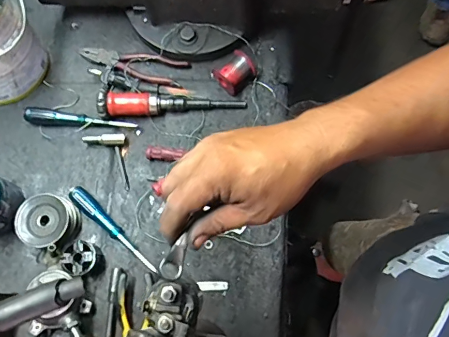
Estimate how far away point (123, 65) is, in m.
0.737
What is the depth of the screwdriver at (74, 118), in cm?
70.4
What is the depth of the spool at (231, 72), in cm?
71.1
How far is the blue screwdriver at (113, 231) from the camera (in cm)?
65.3
